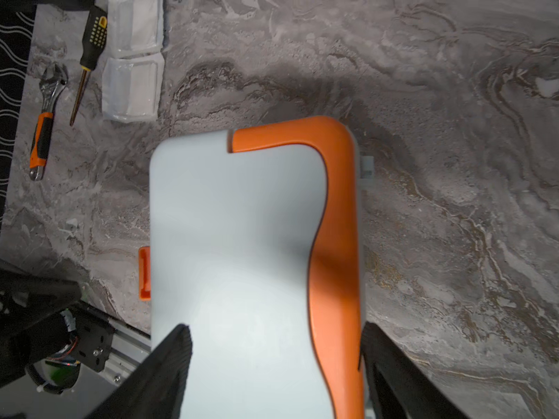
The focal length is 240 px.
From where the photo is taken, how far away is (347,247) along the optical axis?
13.5 cm

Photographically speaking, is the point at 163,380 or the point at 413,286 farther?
the point at 413,286

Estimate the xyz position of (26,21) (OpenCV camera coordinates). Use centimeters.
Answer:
(-52.4, -36.3, 47.5)

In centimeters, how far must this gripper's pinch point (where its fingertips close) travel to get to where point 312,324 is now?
5.0

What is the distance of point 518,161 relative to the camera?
241 millimetres

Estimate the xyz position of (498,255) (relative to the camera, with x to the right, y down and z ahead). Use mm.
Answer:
(227, 44, 245)

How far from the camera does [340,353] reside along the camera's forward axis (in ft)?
0.445

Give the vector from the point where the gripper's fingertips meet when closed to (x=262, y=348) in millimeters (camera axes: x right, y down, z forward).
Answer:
(-11, 33, 54)

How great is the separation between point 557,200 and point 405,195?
0.136m

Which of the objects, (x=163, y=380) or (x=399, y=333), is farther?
(x=399, y=333)

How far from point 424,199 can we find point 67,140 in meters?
0.570

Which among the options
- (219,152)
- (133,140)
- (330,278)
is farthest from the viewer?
(133,140)

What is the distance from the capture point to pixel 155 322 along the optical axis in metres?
0.176

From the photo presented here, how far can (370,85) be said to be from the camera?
281 mm

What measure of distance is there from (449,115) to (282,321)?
0.888 ft

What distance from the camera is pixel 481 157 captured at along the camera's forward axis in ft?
0.818

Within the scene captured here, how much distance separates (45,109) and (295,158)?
0.530 meters

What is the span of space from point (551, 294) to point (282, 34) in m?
0.406

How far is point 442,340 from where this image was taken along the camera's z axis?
0.842 ft

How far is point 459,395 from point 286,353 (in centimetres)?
23.7

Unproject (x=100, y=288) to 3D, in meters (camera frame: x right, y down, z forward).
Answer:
(-0.296, 0.121, 0.389)

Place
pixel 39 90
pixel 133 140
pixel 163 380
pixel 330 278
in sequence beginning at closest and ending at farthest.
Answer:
pixel 163 380 < pixel 330 278 < pixel 133 140 < pixel 39 90

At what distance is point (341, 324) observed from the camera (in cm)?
13.6

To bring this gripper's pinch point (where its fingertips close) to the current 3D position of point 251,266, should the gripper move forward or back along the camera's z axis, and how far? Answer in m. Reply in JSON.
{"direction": "forward", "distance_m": 0.056}

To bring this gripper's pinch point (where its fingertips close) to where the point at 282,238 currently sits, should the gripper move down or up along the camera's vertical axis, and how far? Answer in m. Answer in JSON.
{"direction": "up", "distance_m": 0.032}

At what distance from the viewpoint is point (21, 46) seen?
48.3 centimetres

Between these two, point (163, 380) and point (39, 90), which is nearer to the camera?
point (163, 380)
